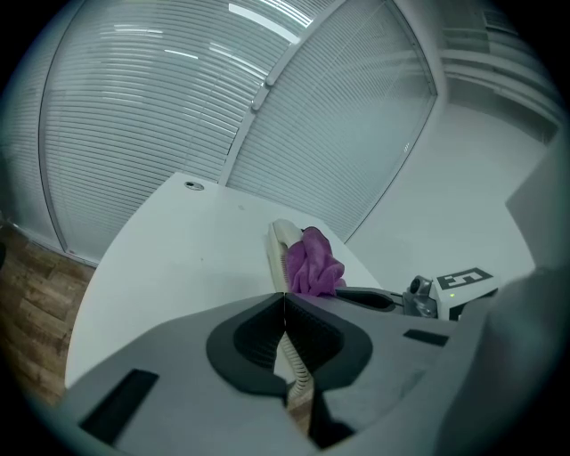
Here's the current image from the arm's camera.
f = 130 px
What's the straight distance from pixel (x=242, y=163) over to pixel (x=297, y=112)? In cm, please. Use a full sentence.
A string stretched from pixel (x=242, y=163) to pixel (x=297, y=112) would measure 31.2 centimeters.

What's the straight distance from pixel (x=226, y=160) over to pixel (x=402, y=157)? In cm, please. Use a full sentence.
A string stretched from pixel (x=226, y=160) to pixel (x=402, y=157) would measure 120.4 centimeters.

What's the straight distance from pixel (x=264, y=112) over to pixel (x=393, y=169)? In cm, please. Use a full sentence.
A string stretched from pixel (x=264, y=112) to pixel (x=393, y=169) would measure 99.8 centimeters.

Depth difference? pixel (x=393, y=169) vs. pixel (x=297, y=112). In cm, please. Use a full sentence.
Relative to pixel (x=297, y=112), pixel (x=393, y=169) is further back by 38.7 centimeters.

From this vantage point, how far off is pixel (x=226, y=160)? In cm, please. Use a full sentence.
Along the camera's viewing axis, pixel (x=226, y=160) is 46.7 centimeters out.

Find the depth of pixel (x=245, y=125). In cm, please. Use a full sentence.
Pixel (x=245, y=125) has a depth from the camera of 40.7 centimeters.

